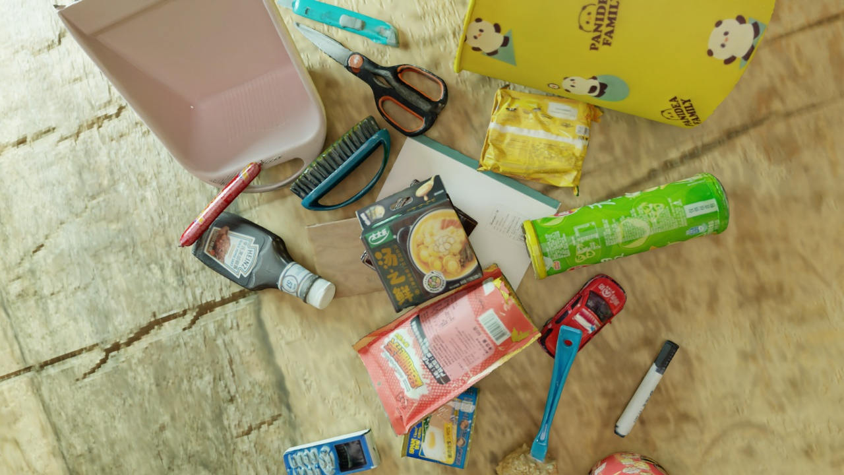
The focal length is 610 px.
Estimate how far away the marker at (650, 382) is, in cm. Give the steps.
Edge pixels: (672, 341), (617, 435)
Physical size parallel to the image plane ≈ 13.0 cm
Size in the image = √((672 - 617)² + (435 - 341)²) = 109 px
Depth = focal length × physical size / size in the image = 610 × 13.0 / 109 = 72.8 cm
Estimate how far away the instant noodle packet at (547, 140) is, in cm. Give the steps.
Edge pixels: (488, 124), (586, 150)
Physical size parallel to the image plane ≈ 12.0 cm
Size in the image = √((586 - 488)² + (150 - 124)²) = 101 px
Depth = focal length × physical size / size in the image = 610 × 12.0 / 101 = 72.5 cm
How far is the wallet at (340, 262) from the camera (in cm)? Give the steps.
Edge pixels: (328, 222), (355, 295)
Physical size parallel to the image plane ≈ 9.9 cm
Size in the image = √((355 - 328)² + (295 - 222)²) = 78 px
Depth = focal length × physical size / size in the image = 610 × 9.9 / 78 = 77.4 cm
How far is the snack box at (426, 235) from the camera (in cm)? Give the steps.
Edge pixels: (393, 193), (438, 295)
Physical size parallel to the image plane ≈ 13.0 cm
Size in the image = √((438 - 393)² + (295 - 193)²) = 111 px
Depth = focal length × physical size / size in the image = 610 × 13.0 / 111 = 71.4 cm
